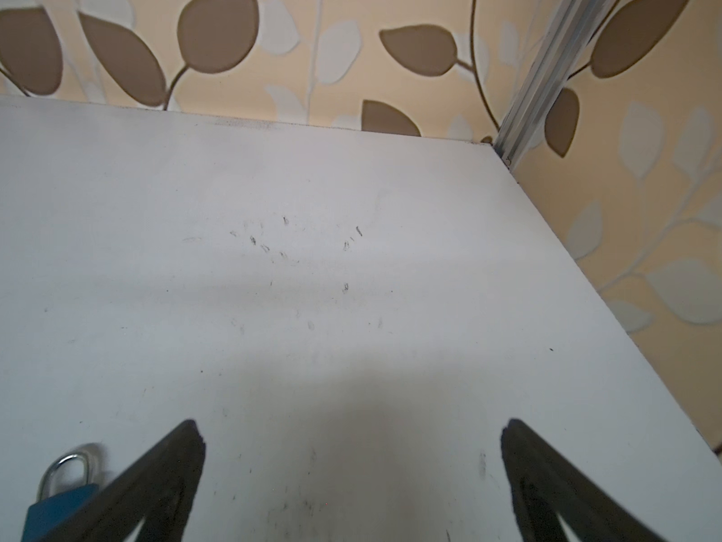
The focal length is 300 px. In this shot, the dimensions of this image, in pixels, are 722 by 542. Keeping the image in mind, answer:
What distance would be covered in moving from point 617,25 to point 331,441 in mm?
507

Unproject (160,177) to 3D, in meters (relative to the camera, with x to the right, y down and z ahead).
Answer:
(-0.203, -0.089, 0.299)

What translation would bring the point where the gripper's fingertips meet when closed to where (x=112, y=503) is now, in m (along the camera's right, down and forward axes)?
(-0.049, -0.002, -0.032)

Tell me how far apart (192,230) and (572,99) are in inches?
19.28

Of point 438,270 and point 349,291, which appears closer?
point 349,291

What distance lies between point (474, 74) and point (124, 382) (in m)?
0.507

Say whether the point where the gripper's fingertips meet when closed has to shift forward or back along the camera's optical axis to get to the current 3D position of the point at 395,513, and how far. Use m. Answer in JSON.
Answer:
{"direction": "forward", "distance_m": 0.067}

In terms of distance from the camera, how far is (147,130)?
0.348 metres

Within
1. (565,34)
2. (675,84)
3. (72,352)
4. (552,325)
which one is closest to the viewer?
(72,352)

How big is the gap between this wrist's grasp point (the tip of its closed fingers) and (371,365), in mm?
117

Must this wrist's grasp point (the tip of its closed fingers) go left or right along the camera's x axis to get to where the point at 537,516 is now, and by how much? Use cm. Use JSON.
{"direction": "right", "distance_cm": 4.3}

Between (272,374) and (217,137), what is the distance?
296 mm

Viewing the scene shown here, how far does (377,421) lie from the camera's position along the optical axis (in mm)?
189

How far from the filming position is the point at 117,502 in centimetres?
6.5

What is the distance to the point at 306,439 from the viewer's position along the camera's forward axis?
177 millimetres

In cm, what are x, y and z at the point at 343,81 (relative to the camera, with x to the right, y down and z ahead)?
(-2.4, -24.5, 41.3)

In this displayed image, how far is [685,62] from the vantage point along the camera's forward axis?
0.289 metres

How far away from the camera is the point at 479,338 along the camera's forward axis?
24.0 cm

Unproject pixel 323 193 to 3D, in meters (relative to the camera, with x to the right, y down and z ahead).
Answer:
(-0.040, -0.079, 0.324)

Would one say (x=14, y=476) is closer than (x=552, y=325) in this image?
Yes

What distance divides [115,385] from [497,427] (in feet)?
0.770

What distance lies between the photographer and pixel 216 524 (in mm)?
147

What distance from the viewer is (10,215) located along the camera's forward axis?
0.239 meters

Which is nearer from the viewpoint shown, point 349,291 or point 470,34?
point 349,291

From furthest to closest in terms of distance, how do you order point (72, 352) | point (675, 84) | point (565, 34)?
point (565, 34)
point (675, 84)
point (72, 352)

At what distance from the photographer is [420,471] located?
177 millimetres

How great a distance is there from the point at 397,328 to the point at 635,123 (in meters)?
0.343
